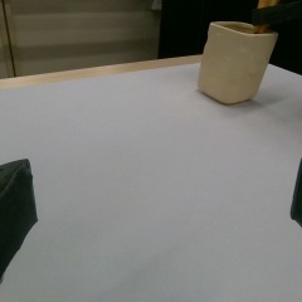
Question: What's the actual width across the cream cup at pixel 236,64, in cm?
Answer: Around 9.8 cm.

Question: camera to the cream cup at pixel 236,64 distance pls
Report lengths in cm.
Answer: Around 39.5 cm.

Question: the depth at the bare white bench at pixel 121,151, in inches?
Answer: Around 12.0 in.

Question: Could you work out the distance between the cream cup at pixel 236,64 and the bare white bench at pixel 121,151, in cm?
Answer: Around 22.4 cm.

